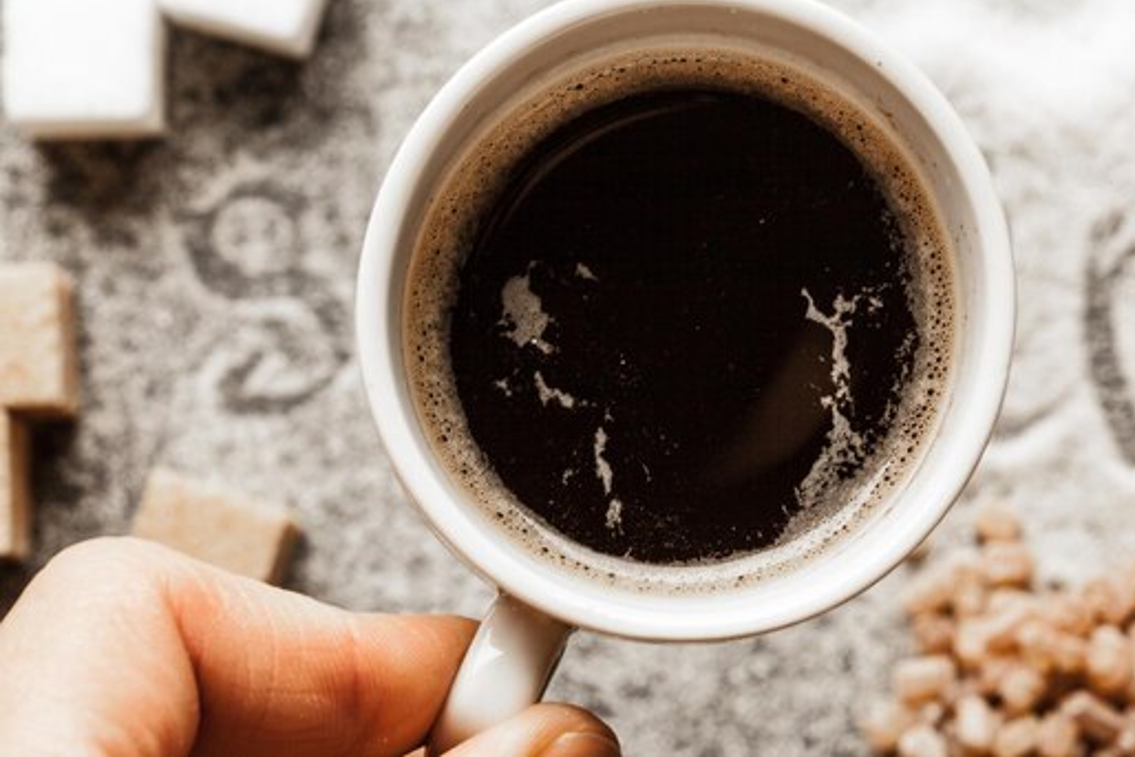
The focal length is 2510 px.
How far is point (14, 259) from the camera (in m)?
0.33
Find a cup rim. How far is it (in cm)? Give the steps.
Pixel: (396, 387)
Endpoints: (369, 387), (1005, 241)
Apparent size = sqrt((1005 - 369)^2 + (387 - 241)^2) = 653 px
Actual size ≈ 6.1 cm
Depth = focal length * actual size / apparent size = 2510 * 6.1 / 653 = 23.4 cm
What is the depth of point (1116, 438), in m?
0.32
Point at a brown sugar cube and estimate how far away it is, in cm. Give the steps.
Pixel: (215, 526)
Endpoints: (142, 499), (290, 552)
Apparent size = sqrt((290 - 142)^2 + (552 - 499)^2) = 157 px
Actual size ≈ 2.0 cm
Depth = focal length * actual size / apparent size = 2510 * 2.0 / 157 = 32.0 cm
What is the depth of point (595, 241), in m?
0.26
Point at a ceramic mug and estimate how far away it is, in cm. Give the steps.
Pixel: (767, 599)
Endpoints: (449, 744), (826, 9)
Apparent size = sqrt((826 - 449)^2 + (744 - 9)^2) = 826 px
Actual size ≈ 7.8 cm
Depth = focal length * actual size / apparent size = 2510 * 7.8 / 826 = 23.7 cm
